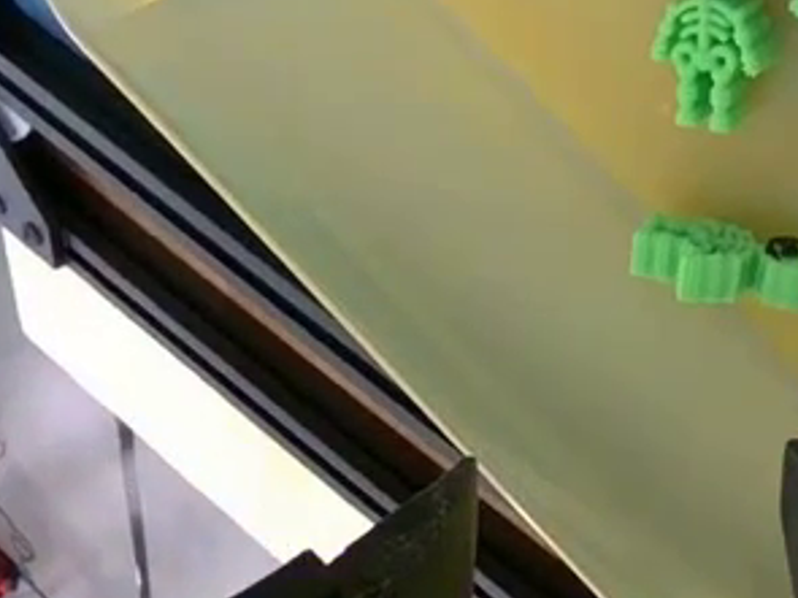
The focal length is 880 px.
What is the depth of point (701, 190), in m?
0.172
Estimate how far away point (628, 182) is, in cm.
18.1
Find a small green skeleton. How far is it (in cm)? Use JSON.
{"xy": [715, 44], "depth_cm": 14.4}
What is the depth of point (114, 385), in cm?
39.4
